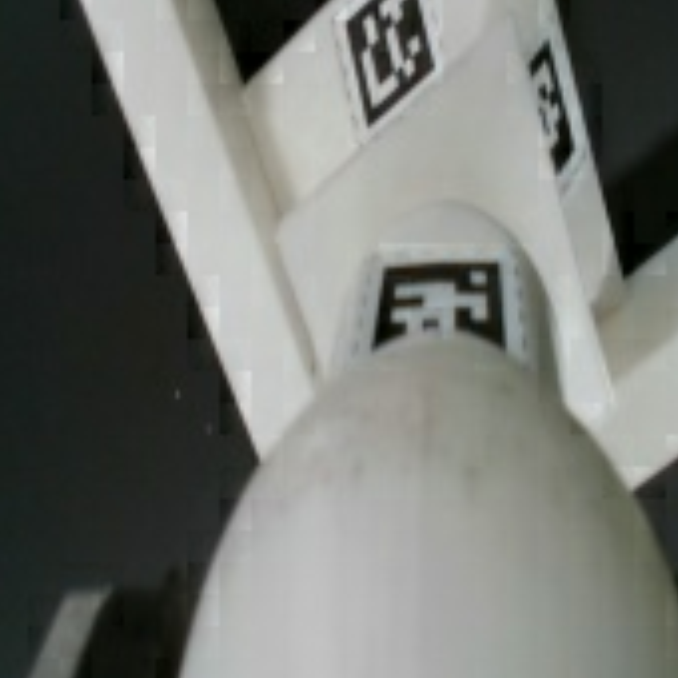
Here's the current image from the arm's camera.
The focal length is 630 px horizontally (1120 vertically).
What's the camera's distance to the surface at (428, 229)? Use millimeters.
126 mm
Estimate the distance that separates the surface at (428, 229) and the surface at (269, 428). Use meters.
0.074 m
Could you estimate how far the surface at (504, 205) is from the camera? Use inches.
5.0 in
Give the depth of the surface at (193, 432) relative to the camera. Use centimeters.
22.2 cm
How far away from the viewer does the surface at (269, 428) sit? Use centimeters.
18.4 cm
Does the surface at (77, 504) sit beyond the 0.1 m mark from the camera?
Yes
